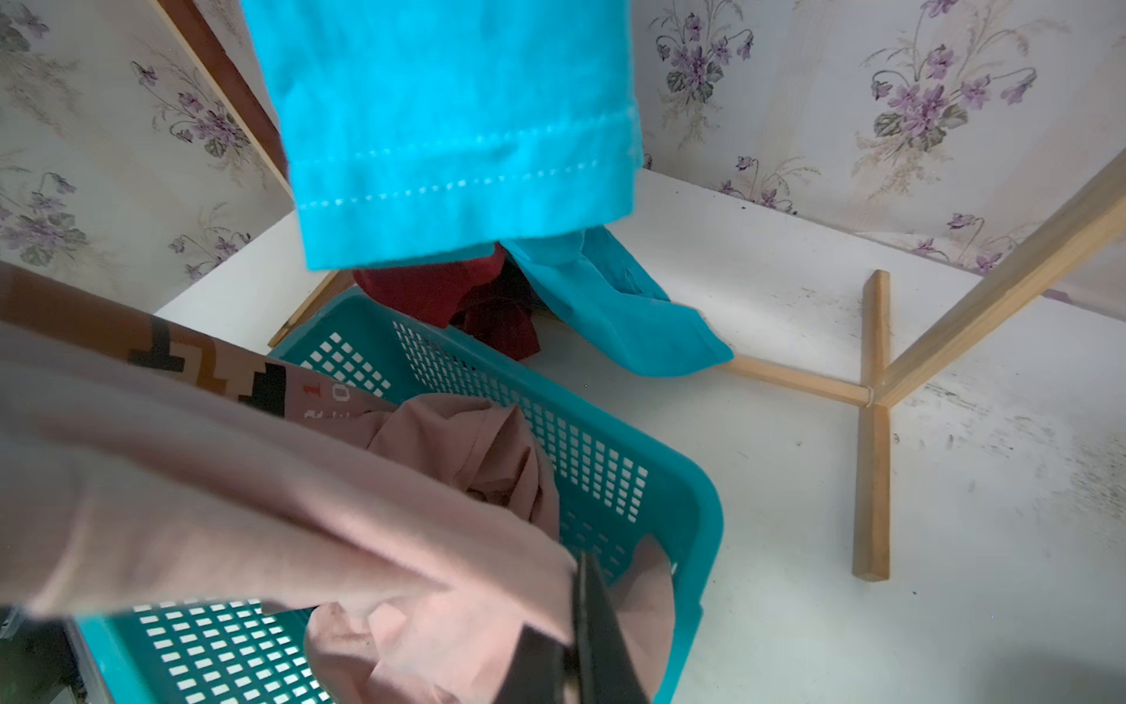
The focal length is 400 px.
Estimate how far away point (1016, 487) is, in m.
0.300
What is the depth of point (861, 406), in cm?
34.6
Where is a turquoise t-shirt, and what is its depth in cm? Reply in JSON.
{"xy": [459, 111], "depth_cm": 6.6}
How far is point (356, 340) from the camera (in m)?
0.359
